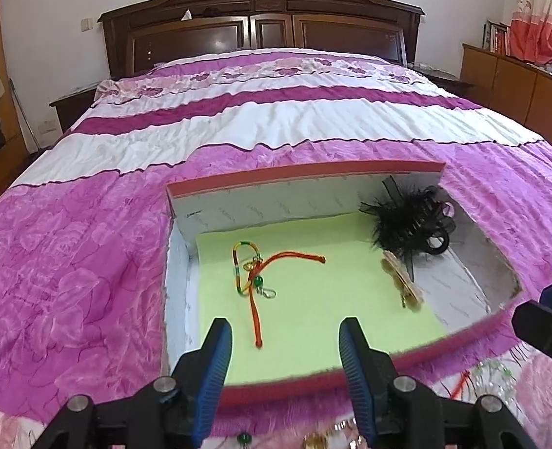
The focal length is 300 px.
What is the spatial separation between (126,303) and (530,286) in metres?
0.413

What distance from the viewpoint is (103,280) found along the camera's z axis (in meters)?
0.249

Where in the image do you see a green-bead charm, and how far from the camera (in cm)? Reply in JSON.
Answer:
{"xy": [245, 440], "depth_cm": 15.3}

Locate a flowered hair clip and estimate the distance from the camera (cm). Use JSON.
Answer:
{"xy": [402, 281], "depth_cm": 25.0}

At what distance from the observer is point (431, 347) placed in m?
0.164

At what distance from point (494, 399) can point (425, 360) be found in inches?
5.95

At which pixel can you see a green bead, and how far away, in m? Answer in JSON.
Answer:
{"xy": [259, 280], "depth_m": 0.259}

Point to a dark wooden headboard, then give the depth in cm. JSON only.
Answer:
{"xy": [260, 25], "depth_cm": 150.3}

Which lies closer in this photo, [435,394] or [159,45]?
[435,394]

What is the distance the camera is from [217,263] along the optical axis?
282 mm

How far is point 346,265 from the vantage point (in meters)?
0.276

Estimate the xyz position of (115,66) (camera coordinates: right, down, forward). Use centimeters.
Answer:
(-101.4, -103.1, 152.3)

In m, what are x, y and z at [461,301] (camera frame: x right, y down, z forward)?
(0.172, 0.068, 0.232)

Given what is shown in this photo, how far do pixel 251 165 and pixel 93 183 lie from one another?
268mm

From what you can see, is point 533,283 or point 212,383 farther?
point 533,283

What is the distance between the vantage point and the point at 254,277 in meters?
0.262

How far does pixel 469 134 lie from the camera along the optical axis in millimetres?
610

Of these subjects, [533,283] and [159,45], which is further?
[159,45]

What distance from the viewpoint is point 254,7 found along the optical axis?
1.473 metres

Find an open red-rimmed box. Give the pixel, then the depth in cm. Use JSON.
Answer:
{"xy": [287, 177], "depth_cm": 26.0}

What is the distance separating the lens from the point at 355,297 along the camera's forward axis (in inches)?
9.72

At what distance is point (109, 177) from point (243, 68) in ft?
3.155
